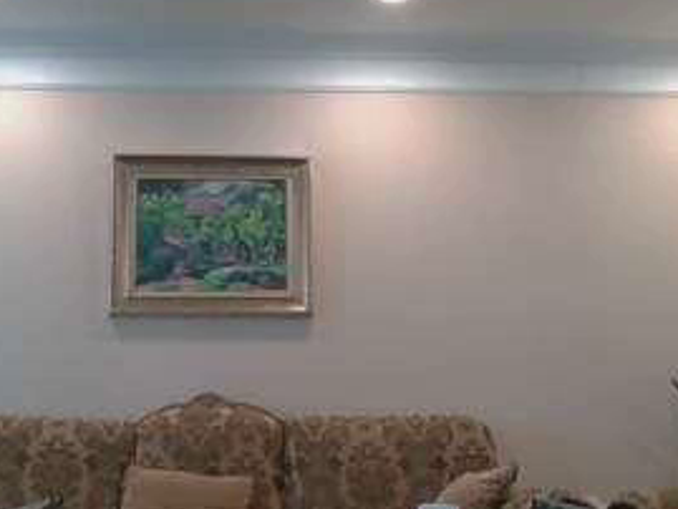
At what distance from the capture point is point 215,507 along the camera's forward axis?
3325mm

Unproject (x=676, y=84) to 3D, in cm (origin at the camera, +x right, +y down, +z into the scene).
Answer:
(144.1, -73.0, 441.9)

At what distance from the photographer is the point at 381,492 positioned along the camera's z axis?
3476 millimetres

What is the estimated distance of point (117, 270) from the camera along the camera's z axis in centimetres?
388.2

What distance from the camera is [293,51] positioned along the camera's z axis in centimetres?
419.5

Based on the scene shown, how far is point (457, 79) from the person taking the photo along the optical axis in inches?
169.13

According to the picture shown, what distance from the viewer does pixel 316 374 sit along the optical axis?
390.5cm

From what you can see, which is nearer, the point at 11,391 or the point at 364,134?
the point at 11,391

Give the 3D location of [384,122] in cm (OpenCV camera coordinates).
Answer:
(17.8, -55.2, 420.6)

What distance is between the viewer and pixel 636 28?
14.137 ft

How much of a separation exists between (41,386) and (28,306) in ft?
1.067

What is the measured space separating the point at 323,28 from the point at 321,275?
1.037 meters

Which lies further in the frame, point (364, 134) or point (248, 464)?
point (364, 134)

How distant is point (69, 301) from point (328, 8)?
1.556 m

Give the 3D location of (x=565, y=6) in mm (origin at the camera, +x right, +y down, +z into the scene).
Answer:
(892, -989, 4070)

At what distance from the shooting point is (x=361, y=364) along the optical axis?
3.940 metres

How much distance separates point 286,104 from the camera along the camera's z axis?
416.4 centimetres

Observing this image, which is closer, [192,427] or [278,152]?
[192,427]

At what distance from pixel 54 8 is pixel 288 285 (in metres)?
1.442

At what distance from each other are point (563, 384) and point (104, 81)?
2.244 metres

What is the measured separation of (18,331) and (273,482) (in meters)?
1.176
